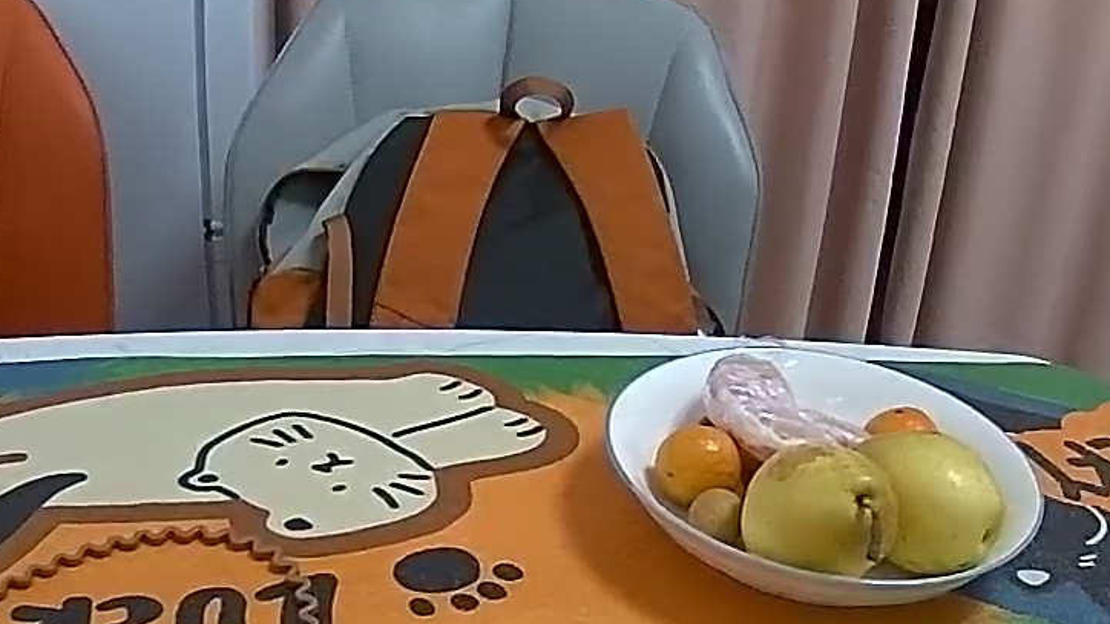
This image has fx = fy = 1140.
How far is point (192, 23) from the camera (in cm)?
110.7
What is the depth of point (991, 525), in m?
0.479
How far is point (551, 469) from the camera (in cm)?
57.1
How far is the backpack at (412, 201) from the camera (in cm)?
98.6
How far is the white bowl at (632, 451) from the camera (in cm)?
52.9
